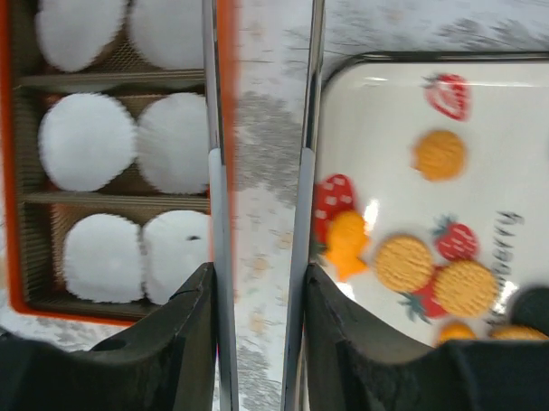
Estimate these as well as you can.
If you rotated this photo by 180 degrees, would the round golden cookie at (402, 264) be the lower of the two, compared with the orange swirl cookie at (440, 149)?
no
Is the right half of the image free of the round golden cookie at (402, 264)?
no
